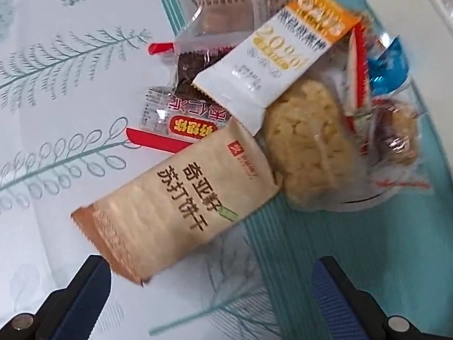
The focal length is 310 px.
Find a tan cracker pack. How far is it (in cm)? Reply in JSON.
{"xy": [177, 209], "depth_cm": 19.2}
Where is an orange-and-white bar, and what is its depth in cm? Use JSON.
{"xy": [279, 57], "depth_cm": 18.5}
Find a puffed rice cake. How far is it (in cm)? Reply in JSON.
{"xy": [309, 146], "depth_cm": 19.6}
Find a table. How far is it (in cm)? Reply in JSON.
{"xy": [35, 101], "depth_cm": 20.8}
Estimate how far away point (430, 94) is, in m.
0.239
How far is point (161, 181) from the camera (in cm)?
19.3
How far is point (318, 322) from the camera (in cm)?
20.3
